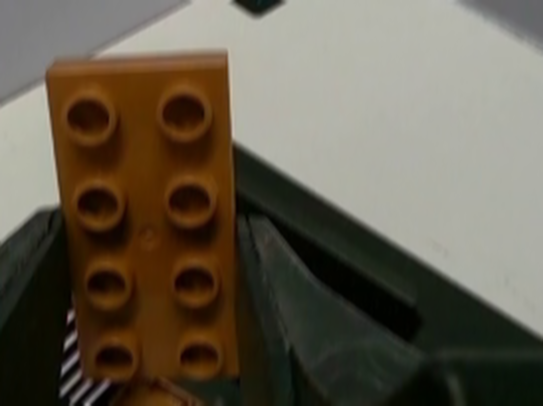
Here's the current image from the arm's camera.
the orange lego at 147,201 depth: 13.7 cm
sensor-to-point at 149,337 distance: 14.8 cm
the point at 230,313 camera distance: 14.8 cm
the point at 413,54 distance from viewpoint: 47.1 cm
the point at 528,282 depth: 38.0 cm
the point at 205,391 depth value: 28.0 cm
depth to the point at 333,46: 46.5 cm
